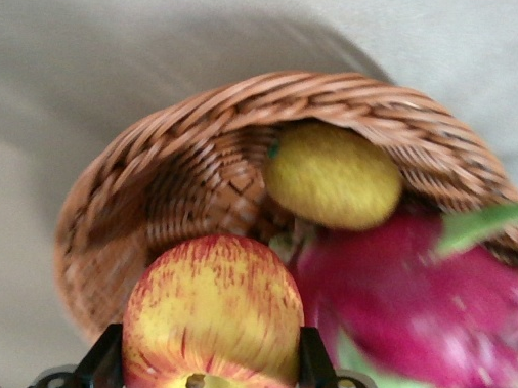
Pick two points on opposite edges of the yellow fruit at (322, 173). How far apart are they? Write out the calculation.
Physical size ≈ 6.6 cm
Edges: (268, 156), (400, 198)
Apparent size = sqrt((400 - 268)^2 + (198 - 156)^2) = 139 px
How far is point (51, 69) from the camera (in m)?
0.20
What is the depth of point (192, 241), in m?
0.15
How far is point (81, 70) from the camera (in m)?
0.20
